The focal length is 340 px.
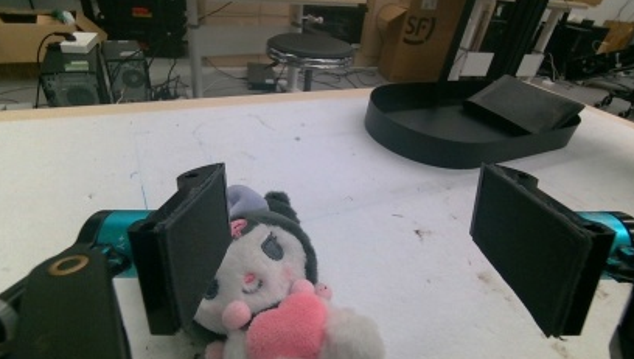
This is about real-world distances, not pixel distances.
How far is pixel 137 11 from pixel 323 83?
1.305 m

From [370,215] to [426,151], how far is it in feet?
0.356

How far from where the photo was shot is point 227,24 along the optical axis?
1.649 metres

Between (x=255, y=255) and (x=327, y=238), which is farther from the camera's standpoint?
(x=327, y=238)

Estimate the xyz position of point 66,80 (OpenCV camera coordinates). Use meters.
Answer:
(-0.832, -0.330, 1.114)

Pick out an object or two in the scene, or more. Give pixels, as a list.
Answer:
- plush toy [275, 305]

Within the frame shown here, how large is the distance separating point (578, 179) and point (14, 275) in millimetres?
475

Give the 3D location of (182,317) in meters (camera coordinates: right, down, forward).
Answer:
(-0.029, 0.030, 0.072)

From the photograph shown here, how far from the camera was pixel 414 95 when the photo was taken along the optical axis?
0.446 metres

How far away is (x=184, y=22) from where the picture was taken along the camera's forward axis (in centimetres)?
230.7

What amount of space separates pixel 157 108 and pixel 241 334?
0.309 metres

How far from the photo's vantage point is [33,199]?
8.57 inches

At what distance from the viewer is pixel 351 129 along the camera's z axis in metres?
0.375

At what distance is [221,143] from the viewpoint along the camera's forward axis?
310mm

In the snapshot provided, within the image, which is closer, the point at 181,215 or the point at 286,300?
the point at 181,215

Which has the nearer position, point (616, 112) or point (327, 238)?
point (327, 238)

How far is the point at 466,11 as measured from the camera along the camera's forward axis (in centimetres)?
40.9

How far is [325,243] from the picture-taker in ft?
0.721
